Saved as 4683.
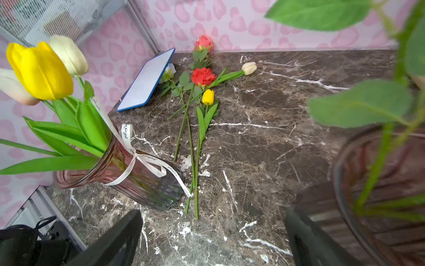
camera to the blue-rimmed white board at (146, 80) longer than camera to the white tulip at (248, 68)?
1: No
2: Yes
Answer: 2
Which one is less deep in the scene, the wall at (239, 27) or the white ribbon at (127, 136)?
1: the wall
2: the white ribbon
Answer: 2
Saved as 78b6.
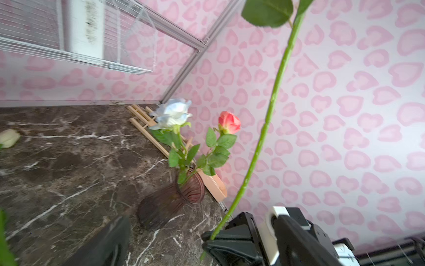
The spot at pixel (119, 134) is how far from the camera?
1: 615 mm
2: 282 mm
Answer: 1
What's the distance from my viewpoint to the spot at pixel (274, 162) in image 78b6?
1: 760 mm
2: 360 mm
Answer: 1
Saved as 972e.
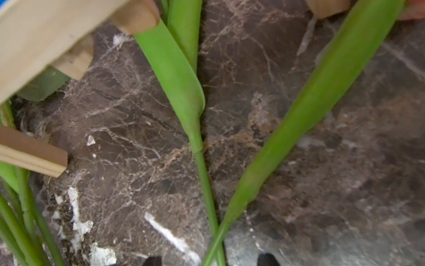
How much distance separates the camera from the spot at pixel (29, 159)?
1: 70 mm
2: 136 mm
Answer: 2
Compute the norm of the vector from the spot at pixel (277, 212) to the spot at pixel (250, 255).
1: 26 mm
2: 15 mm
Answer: 1
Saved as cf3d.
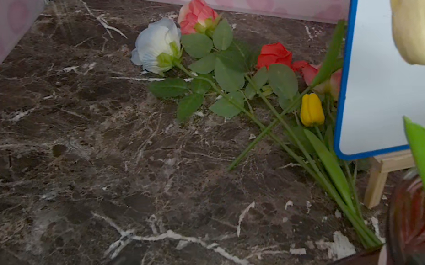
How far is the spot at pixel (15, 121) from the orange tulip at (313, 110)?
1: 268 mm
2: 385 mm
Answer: 2
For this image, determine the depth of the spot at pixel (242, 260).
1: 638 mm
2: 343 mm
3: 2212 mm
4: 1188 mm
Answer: 2
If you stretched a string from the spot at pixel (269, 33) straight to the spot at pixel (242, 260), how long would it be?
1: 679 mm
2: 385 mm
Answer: 2
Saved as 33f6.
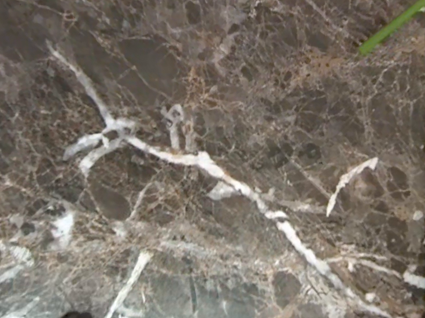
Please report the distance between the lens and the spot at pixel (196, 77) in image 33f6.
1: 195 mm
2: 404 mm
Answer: 1
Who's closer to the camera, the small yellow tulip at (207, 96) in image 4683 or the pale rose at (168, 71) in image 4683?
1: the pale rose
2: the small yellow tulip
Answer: 2
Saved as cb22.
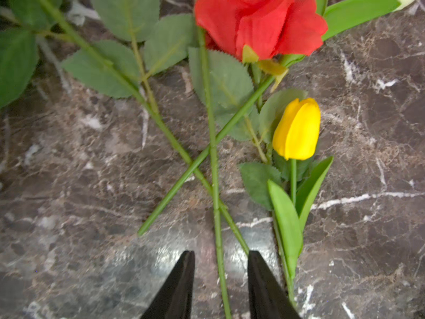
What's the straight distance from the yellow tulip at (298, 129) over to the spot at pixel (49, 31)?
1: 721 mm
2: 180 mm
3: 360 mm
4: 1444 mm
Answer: 2
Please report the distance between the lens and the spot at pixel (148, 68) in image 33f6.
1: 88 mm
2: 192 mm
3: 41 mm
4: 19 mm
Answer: 2
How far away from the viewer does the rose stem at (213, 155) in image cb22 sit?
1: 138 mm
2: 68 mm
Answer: 1
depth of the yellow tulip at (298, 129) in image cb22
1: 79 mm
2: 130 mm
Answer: 2
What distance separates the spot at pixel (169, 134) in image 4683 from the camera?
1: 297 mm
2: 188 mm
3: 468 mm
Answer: 3
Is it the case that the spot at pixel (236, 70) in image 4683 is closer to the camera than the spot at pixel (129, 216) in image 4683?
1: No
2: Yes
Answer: 1
